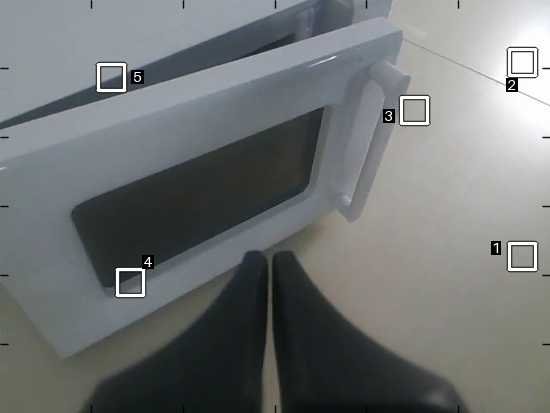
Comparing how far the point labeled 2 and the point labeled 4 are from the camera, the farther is the point labeled 2.
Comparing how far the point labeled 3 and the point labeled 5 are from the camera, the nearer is the point labeled 5.
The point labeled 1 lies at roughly 20.8 inches from the camera.
